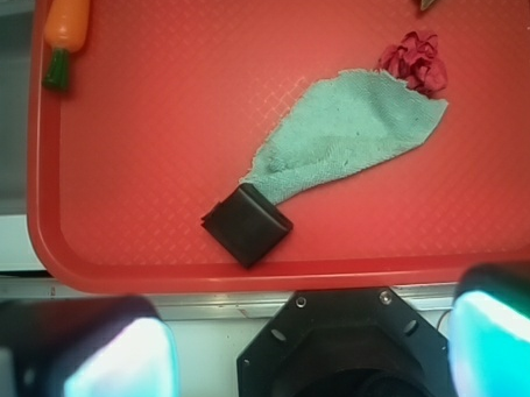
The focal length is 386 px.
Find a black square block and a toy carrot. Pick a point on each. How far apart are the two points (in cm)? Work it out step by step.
Black square block: pixel (246, 225), depth ≈ 27.4 cm
Toy carrot: pixel (66, 11), depth ≈ 28.2 cm
Difference across the image ≈ 21.7 cm
Depth difference = 28.2 - 27.4 = 0.8 cm
Straight-line distance = √(difference across the image² + depth difference²) = √(21.7² + 0.8²) = 21.7 cm
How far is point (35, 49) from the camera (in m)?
0.285
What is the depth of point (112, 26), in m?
0.296
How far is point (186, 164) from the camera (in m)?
0.291
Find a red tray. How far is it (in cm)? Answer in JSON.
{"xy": [312, 275], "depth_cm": 27.8}
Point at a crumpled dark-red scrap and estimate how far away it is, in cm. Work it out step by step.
Position in the image: (417, 60)
Edges: (394, 45), (446, 75)
Span in pixels = √((446 - 394)² + (75 - 45)²) = 60 px
Physical span ≈ 4.5 cm
Depth = focal length · physical span / span in pixels = 386 · 4.5 / 60 = 28.9 cm
